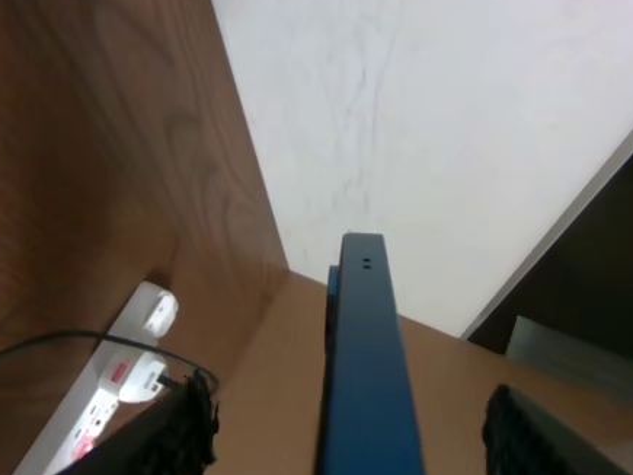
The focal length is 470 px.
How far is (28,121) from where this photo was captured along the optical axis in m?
0.303

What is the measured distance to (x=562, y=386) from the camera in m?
0.791

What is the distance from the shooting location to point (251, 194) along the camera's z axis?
0.654 meters

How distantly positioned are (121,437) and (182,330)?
57.4cm

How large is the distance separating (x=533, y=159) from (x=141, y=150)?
1.097ft

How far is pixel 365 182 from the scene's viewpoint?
0.556 meters

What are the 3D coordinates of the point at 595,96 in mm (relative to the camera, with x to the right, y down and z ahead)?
(196, -99, 317)

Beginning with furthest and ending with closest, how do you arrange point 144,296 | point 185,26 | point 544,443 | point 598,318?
point 598,318 → point 144,296 → point 185,26 → point 544,443

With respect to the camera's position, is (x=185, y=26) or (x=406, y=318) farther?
(x=406, y=318)

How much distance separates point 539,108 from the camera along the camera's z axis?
349 mm

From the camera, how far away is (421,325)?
34.36 inches

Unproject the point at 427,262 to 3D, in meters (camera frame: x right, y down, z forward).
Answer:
(0.157, 0.036, 0.659)

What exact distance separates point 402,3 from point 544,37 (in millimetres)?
100

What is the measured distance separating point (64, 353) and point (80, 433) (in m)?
0.082

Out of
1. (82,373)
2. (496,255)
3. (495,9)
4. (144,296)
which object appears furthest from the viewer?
(496,255)

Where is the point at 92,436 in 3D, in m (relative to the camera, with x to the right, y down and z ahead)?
(-0.213, 0.190, 0.463)

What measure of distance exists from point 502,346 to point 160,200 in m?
0.659

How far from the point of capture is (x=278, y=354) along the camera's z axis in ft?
2.858

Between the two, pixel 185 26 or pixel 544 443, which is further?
pixel 185 26

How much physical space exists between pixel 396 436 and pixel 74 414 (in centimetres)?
43.9

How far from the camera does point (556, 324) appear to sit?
2.708ft

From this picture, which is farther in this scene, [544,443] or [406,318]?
[406,318]

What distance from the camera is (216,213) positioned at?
1.914 feet
